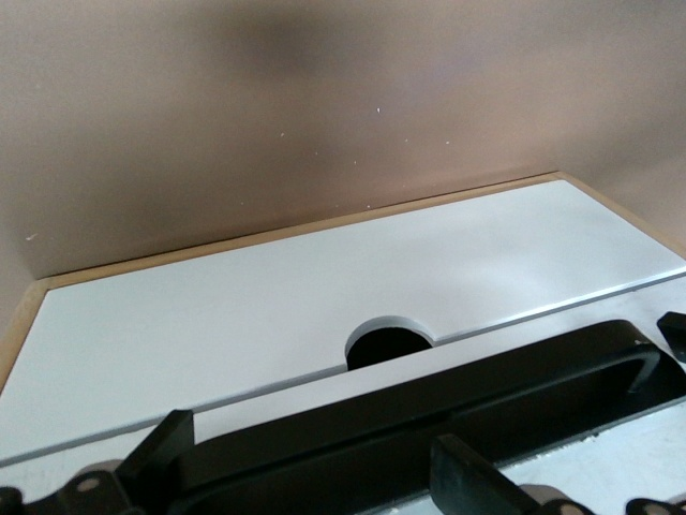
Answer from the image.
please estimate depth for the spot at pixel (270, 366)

Close to 7 inches.

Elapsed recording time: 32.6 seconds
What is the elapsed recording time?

The elapsed recording time is 32.6 seconds.

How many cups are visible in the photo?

None, zero cups

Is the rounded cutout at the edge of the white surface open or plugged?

The rounded cutout is open.

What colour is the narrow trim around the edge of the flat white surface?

The trim is light brown.

